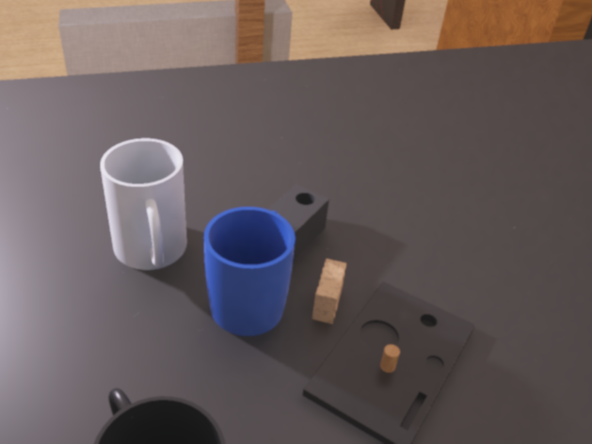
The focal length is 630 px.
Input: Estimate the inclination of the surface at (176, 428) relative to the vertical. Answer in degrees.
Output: ~0°
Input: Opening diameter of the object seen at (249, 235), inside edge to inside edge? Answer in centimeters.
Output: ~7.4 cm
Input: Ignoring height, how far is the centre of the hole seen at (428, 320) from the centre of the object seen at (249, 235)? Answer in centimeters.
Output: ~17.6 cm
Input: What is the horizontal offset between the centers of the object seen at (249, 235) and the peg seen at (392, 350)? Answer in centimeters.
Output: ~14.7 cm
